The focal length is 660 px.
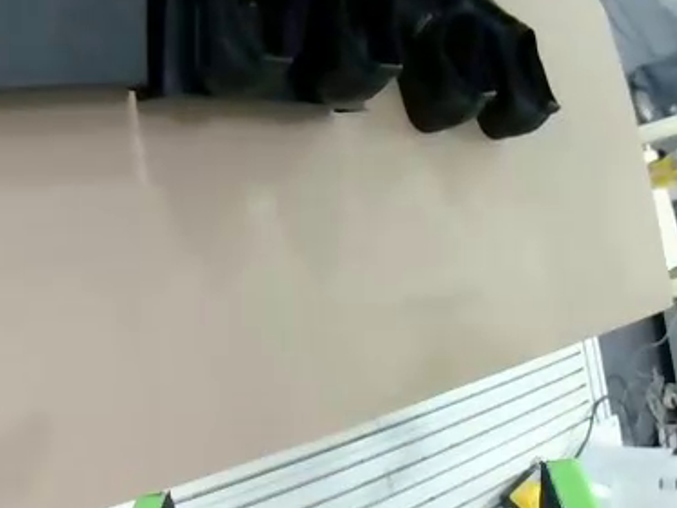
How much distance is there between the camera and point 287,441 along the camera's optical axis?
0.609m

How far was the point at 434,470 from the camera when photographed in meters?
0.879

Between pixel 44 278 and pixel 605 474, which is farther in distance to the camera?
pixel 605 474

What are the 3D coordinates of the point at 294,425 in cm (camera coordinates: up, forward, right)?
(-16.4, 61.8, -4.2)

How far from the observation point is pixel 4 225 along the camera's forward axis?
495mm

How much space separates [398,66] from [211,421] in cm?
35.3

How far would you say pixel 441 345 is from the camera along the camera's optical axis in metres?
0.740

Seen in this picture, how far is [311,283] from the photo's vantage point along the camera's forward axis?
2.148ft

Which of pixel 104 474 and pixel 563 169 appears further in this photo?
pixel 563 169

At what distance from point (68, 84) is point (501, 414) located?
30.44 inches

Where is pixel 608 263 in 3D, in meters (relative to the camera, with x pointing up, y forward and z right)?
(-0.011, 0.965, 0.419)

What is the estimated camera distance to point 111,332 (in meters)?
0.534

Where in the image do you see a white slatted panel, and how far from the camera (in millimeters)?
(367,467), 817 millimeters

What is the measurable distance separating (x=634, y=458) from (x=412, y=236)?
1.837ft

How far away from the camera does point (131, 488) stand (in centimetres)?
51.8

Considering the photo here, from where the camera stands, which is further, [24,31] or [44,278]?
[44,278]

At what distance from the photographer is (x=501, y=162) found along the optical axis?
0.853 metres

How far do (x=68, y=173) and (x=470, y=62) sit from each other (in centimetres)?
46.0
